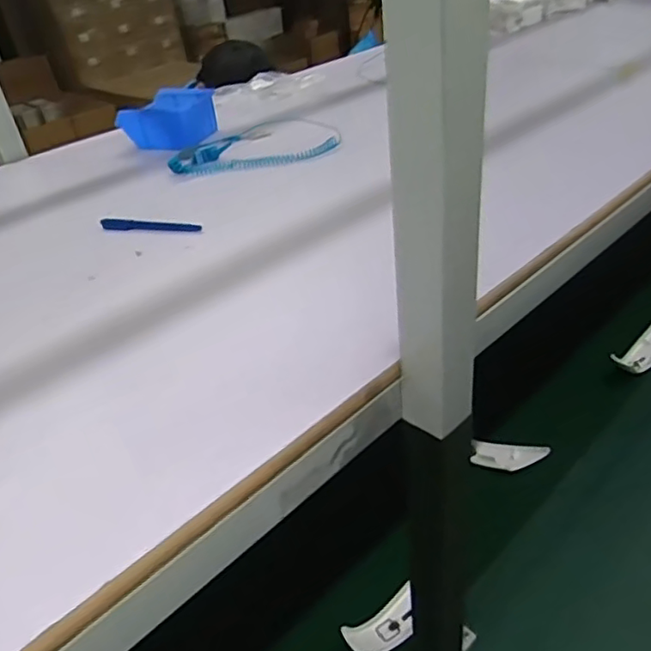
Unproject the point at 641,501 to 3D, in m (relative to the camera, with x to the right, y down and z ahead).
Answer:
(0.484, 0.270, 0.903)

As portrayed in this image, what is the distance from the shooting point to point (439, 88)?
307mm

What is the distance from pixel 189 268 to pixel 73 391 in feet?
0.605

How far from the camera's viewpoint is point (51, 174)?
3.093 ft

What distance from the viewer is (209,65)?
5.237 ft

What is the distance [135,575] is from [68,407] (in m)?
0.214

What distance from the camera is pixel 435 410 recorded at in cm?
44.4

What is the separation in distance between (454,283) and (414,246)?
0.037m

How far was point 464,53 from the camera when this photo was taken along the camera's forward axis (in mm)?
306

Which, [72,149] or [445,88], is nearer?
[445,88]

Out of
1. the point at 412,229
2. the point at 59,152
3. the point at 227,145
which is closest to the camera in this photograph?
the point at 412,229

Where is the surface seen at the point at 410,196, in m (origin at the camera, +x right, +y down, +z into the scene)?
(0.052, -0.079, 0.361)

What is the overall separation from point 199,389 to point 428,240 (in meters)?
0.250

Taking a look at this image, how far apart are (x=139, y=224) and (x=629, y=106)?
849 millimetres

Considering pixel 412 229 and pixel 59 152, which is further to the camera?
pixel 59 152

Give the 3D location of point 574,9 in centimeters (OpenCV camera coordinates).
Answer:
(65.8, -83.4, 155.6)

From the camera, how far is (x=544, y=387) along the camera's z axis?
122.5cm

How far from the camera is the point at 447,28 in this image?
291 millimetres

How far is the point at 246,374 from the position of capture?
50.9cm

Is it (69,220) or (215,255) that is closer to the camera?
(215,255)

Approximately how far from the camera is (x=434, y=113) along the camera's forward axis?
12.45 inches

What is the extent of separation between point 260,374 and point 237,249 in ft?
0.632

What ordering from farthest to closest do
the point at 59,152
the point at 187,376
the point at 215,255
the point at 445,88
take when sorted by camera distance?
the point at 59,152
the point at 215,255
the point at 187,376
the point at 445,88
